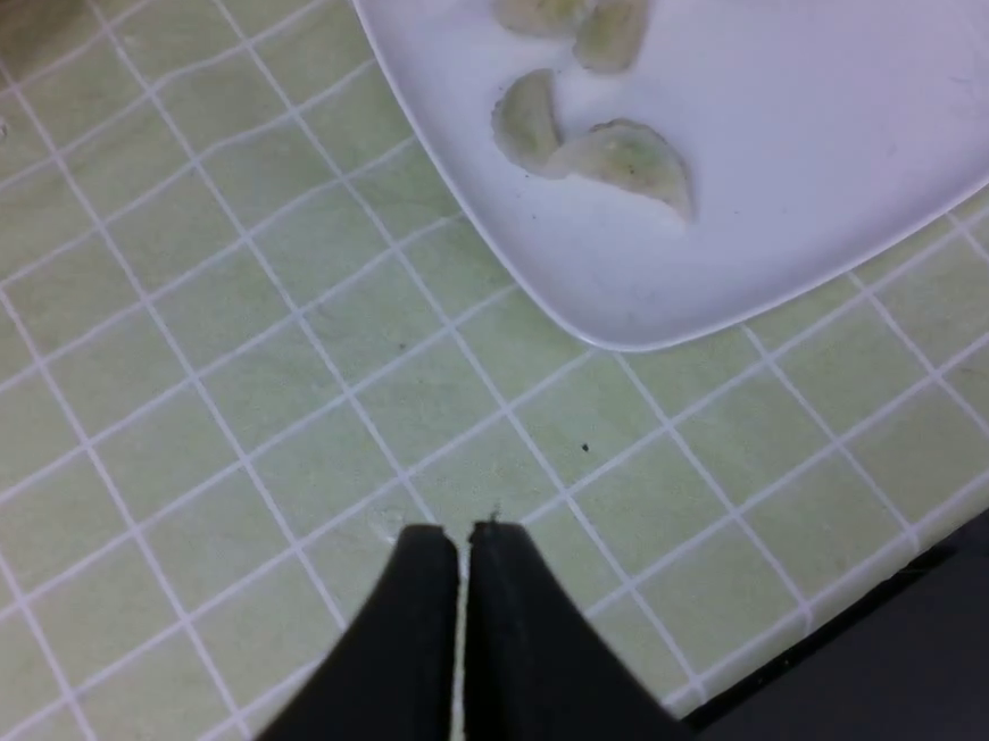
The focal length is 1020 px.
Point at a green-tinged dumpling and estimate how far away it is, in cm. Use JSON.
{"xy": [623, 157], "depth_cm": 39.8}
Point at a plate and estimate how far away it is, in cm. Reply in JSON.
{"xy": [850, 77], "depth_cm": 42.5}
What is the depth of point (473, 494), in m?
0.39
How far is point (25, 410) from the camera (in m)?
0.41
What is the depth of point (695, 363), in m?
0.40
